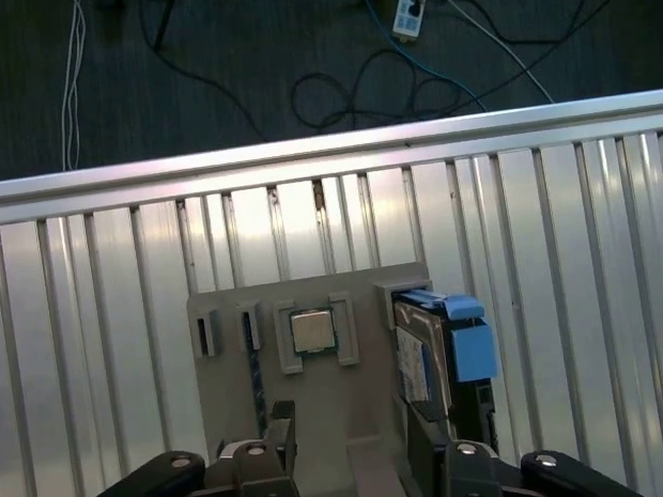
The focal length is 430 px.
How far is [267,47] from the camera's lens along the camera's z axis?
122.3 cm

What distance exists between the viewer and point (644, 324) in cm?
38.2

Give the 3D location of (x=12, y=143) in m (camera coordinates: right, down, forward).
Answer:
(-0.906, -0.298, 1.183)

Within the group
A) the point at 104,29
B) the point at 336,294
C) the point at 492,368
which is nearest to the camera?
the point at 492,368

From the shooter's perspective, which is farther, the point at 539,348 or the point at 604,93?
the point at 604,93

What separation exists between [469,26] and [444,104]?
25.1 cm

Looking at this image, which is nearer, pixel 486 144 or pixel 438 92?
pixel 486 144

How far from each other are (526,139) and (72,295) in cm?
42.2

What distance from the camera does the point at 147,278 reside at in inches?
14.48

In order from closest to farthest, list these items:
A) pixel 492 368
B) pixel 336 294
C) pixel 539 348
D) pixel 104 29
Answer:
1. pixel 492 368
2. pixel 336 294
3. pixel 539 348
4. pixel 104 29

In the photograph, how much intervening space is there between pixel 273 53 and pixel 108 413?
1.117 m

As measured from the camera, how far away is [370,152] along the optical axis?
0.383 m

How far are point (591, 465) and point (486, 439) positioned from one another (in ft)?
0.788

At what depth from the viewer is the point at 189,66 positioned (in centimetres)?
121.0

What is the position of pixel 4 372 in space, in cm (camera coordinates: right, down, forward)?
(-27.8, 10.6, 35.1)

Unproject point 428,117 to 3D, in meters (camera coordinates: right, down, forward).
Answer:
(0.281, -0.382, 1.240)

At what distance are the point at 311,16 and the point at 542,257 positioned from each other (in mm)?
1119

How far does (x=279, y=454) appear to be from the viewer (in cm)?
11.2

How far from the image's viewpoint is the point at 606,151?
38.7 centimetres

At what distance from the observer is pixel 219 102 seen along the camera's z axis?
1209mm

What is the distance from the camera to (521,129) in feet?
1.271

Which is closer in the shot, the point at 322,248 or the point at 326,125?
the point at 322,248
